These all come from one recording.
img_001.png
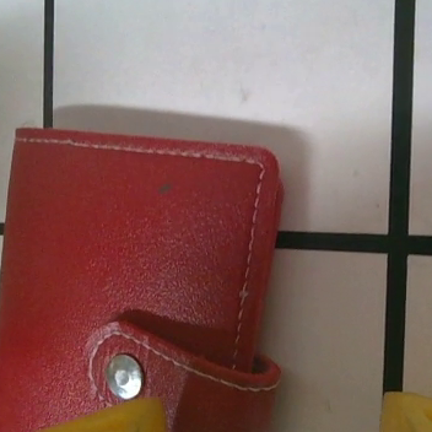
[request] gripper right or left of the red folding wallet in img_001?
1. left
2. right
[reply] 2
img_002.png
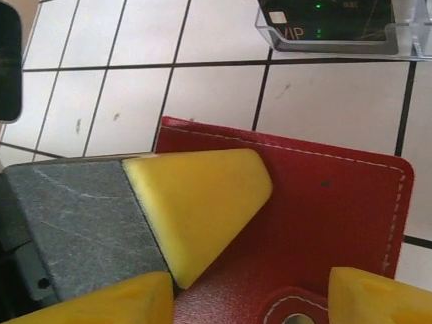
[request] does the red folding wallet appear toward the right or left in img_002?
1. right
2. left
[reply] 1
